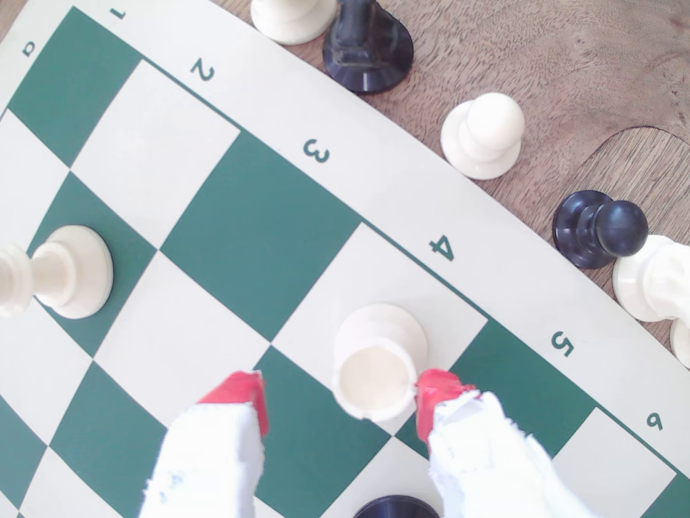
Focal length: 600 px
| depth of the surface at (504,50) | 13.4 cm |
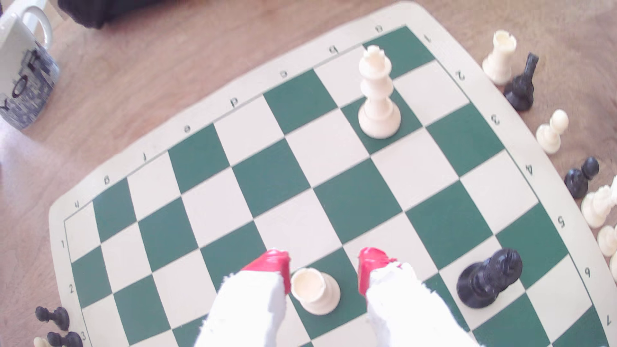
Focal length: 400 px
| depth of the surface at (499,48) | 20.8 cm |
